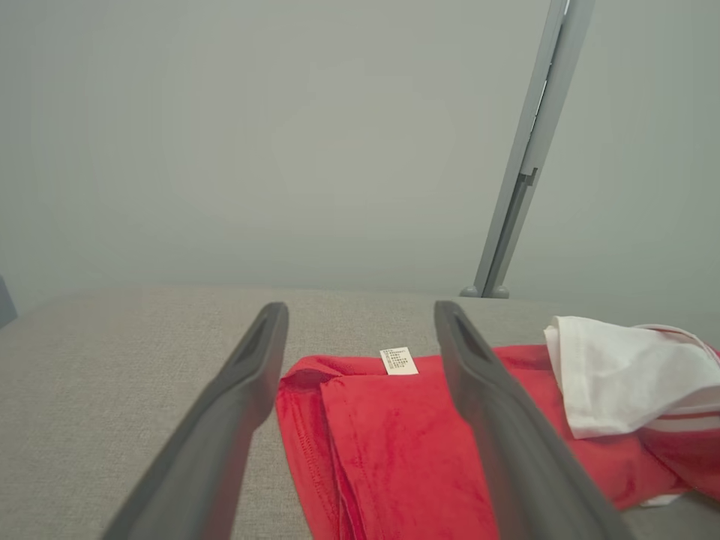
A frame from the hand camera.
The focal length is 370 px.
Could you tell me how far apart the spot at (112,60) and the spot at (232,256) really are? 35.7 cm
Could you tell me how far apart the spot at (565,94) and the spot at (115,235) really are? 85.5 cm
Could you tell me how far apart the spot at (169,356) and the spot at (210,235) really are? 41.1 cm
From the camera's point of view, is the spot at (169,356) or the spot at (112,60) farther away? the spot at (112,60)
What's the depth of the spot at (629,256) in this frame? 80.9 cm
What's the z-distance of the spot at (232,256) from the camera? 72.2 cm
Estimate the distance between the camera and the spot at (115,235). 68.0 cm
